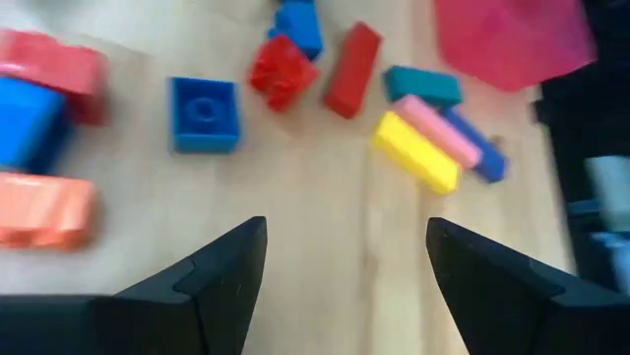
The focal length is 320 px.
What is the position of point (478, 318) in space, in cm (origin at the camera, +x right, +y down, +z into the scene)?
(4.0, 3.4, 7.8)

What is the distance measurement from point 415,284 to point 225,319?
16.8 centimetres

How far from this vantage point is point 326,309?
179 mm

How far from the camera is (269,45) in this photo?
0.571ft

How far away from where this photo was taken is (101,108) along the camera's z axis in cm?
14.6

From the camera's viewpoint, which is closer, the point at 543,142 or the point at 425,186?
the point at 425,186

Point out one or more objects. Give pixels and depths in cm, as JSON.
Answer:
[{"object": "yellow bar", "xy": [415, 151], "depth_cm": 22.7}, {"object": "blue square brick", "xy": [205, 112], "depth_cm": 16.0}, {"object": "red bar", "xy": [351, 68], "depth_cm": 22.1}, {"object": "pink bar", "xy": [448, 130], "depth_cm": 23.4}]

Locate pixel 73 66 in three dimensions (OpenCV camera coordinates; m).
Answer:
(-0.098, -0.046, 0.126)

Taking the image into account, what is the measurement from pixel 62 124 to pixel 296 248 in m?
0.124

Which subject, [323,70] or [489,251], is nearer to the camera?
[489,251]

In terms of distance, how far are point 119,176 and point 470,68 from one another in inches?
11.56

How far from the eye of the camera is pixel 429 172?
0.229 meters

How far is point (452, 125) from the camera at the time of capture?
9.83 inches

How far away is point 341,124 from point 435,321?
14.7cm

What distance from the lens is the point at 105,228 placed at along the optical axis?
5.62 inches

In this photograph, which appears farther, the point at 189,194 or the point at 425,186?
the point at 425,186

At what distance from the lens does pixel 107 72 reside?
16.1 centimetres

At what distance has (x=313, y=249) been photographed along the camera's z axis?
0.186 metres
